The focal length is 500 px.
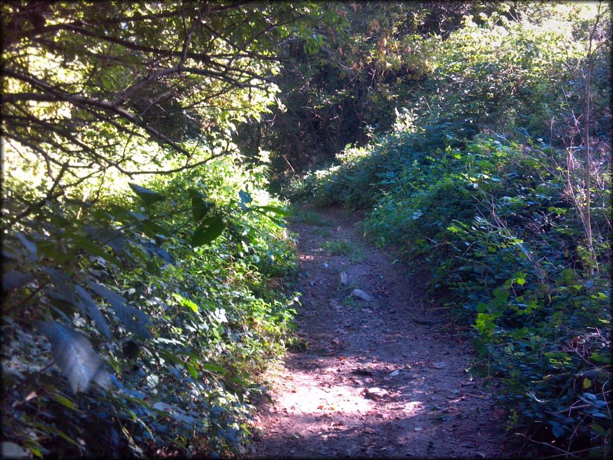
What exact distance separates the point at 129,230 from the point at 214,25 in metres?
1.98

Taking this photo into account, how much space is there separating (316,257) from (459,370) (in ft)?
13.9

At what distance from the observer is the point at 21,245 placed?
182cm

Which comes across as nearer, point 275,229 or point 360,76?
point 275,229

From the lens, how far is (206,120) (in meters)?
7.04

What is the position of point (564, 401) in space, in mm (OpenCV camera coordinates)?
(1831, 1211, 3539)

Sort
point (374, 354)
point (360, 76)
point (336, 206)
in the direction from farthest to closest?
point (360, 76)
point (336, 206)
point (374, 354)

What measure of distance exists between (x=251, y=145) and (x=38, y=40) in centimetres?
1572

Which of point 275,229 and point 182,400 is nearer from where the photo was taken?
point 182,400

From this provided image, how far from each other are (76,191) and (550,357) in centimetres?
422

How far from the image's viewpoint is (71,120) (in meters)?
3.23

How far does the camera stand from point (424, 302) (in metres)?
7.39

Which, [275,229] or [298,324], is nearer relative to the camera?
[298,324]

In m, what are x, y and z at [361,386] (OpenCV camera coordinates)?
(0.57, 1.62, 5.16)

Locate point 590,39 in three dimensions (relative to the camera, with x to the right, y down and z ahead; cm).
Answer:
(293, -197, 515)

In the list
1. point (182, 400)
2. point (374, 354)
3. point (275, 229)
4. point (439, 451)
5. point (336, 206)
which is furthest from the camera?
point (336, 206)

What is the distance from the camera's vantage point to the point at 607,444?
3018 mm

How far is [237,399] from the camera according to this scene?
3.80m

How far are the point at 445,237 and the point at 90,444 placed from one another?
608cm

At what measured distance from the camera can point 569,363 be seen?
12.2ft

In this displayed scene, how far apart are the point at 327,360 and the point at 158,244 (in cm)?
396

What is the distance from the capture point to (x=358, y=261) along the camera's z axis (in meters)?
9.02

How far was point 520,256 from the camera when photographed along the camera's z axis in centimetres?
547
